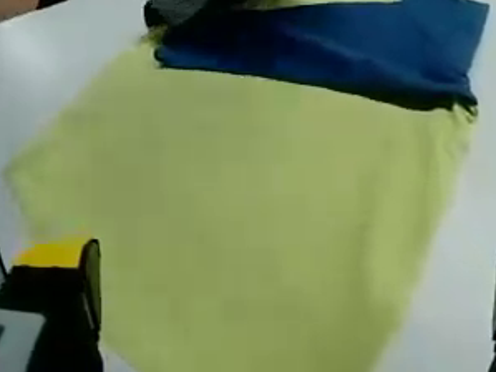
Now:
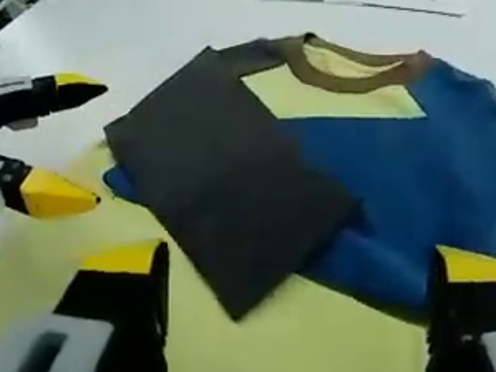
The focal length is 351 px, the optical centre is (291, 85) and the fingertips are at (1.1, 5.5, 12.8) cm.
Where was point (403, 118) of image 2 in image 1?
[386, 2]
